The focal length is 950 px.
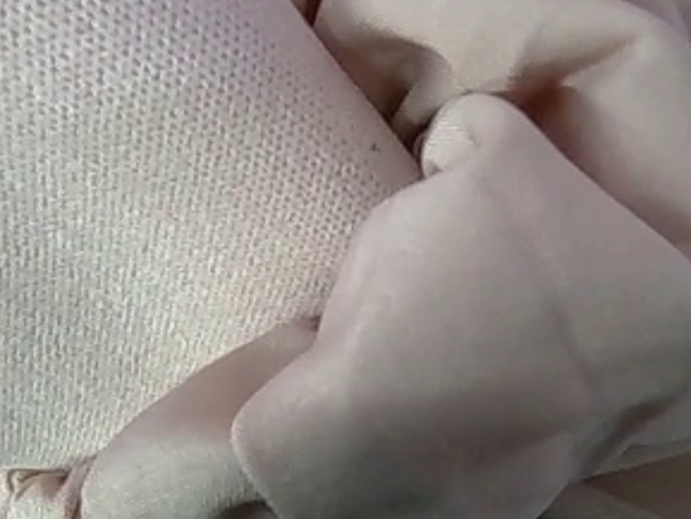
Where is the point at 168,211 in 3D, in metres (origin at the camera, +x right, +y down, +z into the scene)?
(-0.017, -0.004, 0.096)

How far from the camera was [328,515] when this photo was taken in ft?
0.256

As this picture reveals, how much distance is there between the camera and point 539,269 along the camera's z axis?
8.0 centimetres

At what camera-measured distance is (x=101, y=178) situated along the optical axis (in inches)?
3.77

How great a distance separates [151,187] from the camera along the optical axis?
9.5cm

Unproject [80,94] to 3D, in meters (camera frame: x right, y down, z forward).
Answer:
(-0.024, -0.015, 0.093)

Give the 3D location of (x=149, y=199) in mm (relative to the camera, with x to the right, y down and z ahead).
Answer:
(-19, -6, 96)

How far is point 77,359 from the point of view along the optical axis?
10.5 centimetres

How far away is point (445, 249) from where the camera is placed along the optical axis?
80 millimetres

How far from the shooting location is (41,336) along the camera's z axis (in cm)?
10.4

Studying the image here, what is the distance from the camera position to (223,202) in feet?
0.311

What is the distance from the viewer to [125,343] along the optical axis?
0.103 m
